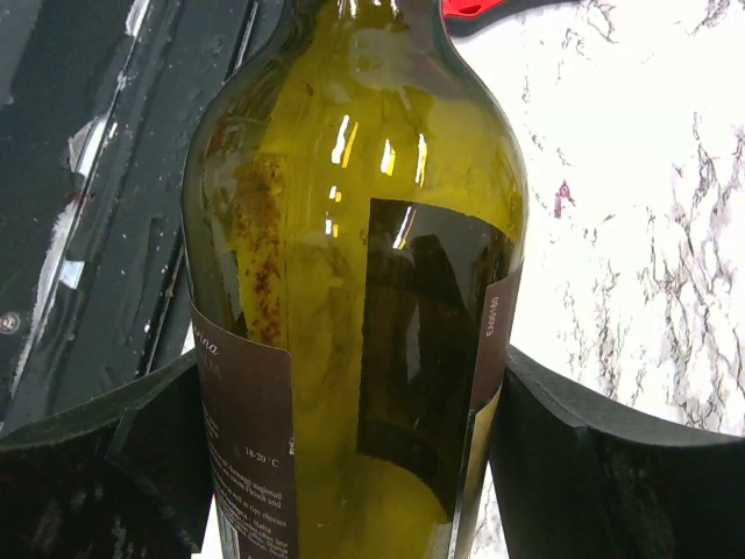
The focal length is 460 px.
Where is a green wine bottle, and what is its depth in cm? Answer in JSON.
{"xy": [355, 203], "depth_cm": 7.0}
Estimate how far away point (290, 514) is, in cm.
8.7
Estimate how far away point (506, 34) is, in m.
0.318
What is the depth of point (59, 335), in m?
0.261
